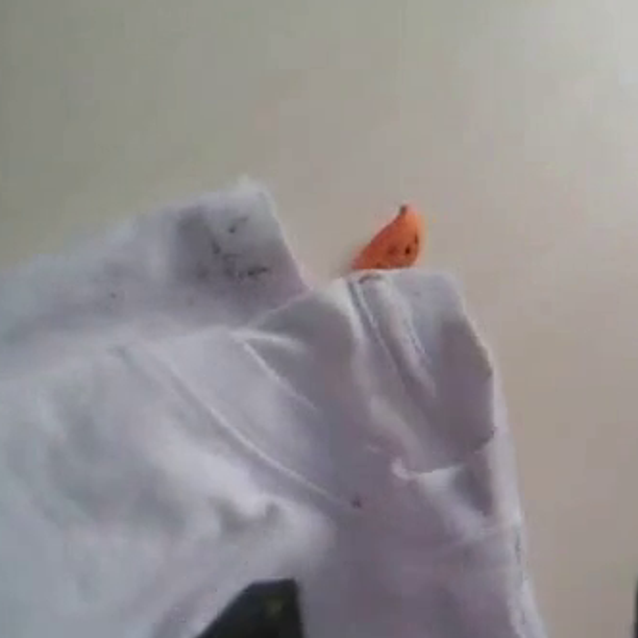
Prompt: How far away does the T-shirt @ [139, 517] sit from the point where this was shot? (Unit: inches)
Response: About 9.3 in from the camera.

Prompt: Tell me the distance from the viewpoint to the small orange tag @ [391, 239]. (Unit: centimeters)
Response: The camera is 29.2 cm from the small orange tag @ [391, 239].

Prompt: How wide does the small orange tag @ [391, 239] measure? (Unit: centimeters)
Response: 1.5 cm or so.

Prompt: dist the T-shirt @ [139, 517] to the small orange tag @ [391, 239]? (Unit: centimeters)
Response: That's roughly 11.3 cm.

